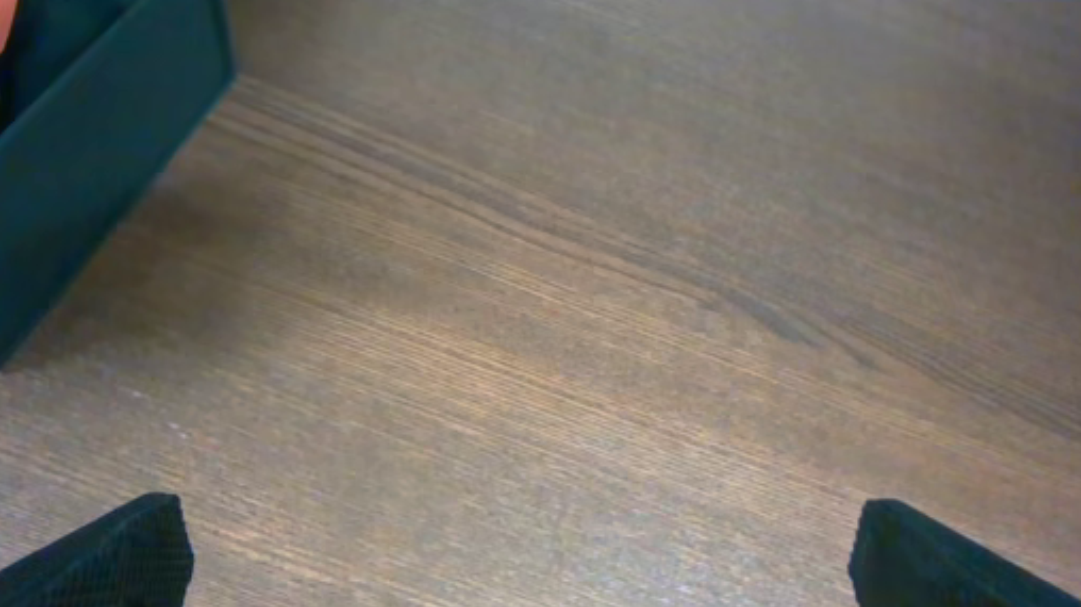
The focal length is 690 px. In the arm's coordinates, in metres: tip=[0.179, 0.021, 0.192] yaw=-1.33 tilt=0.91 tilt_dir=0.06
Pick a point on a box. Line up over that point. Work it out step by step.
Box: at (115, 69)
Spot straight below the gripper: (404, 593)
Offset right in the image ≈ -0.132 m
Offset up in the image ≈ 0.181 m
Image right, in the arm's axes = (cos(yaw), sin(yaw)) = (cos(-1.33), sin(-1.33)) = (0.238, -0.971)
Image up, in the arm's axes = (-sin(yaw), cos(yaw)) = (0.971, 0.238)
Move = offset right × image right + offset up × image up = -0.132 × (0.238, -0.971) + 0.181 × (0.971, 0.238) = (0.144, 0.171) m
Target = tip + move = (0.179, 0.021) + (0.144, 0.171) = (0.323, 0.192) m
Distance to move = √(0.144² + 0.171²) = 0.224 m
Lined up to begin with (within 0.02 m)? 0.224 ≥ 0.02, so no
